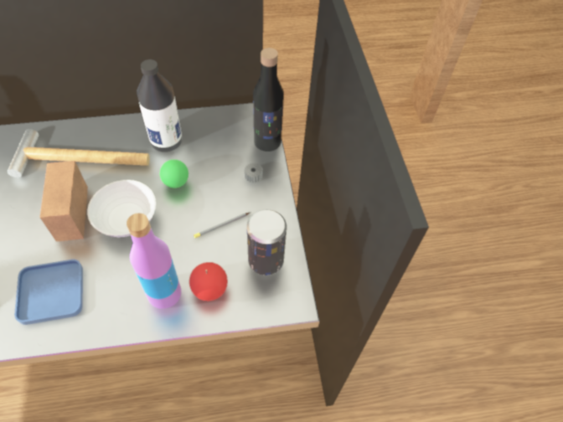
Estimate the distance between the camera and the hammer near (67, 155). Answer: Roughly 99.6 cm
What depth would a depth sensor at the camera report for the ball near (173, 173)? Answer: Roughly 94.5 cm
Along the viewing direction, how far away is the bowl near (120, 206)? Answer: Roughly 95.4 cm
